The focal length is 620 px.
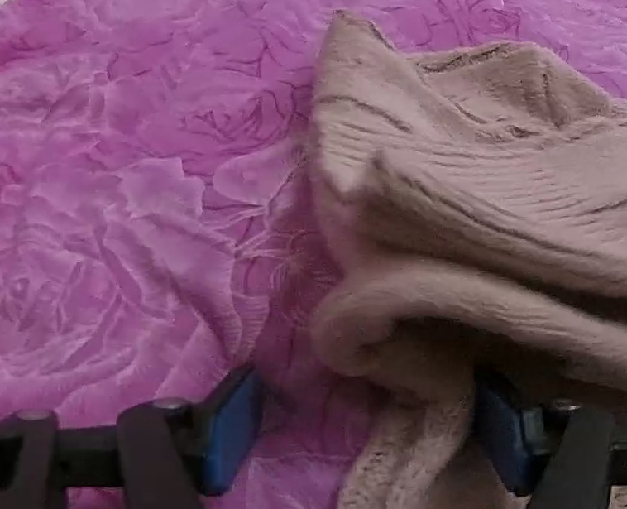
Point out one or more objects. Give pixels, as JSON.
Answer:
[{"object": "dusty-pink fuzzy cardigan", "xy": [603, 184]}]

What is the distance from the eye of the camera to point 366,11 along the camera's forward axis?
0.298 metres

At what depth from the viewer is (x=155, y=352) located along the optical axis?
0.160 m

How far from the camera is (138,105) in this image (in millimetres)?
250

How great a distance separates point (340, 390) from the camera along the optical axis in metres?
0.150

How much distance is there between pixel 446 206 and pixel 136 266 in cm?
9.8

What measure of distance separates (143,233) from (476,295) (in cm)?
11.0

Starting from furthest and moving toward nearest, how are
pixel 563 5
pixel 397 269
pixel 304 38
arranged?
pixel 563 5 → pixel 304 38 → pixel 397 269

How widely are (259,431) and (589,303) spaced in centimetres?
8.1

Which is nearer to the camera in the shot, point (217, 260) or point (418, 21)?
point (217, 260)

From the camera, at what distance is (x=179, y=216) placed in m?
0.191

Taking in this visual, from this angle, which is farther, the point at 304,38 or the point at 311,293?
the point at 304,38

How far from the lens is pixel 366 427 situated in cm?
14.4

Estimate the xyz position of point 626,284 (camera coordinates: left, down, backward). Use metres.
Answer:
(-0.064, 0.007, -0.115)

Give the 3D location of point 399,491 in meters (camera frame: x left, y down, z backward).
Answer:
(-0.018, 0.053, -0.129)

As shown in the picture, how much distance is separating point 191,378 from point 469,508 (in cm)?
7.6

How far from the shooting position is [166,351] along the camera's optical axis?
0.160 metres

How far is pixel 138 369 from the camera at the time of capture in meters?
0.156
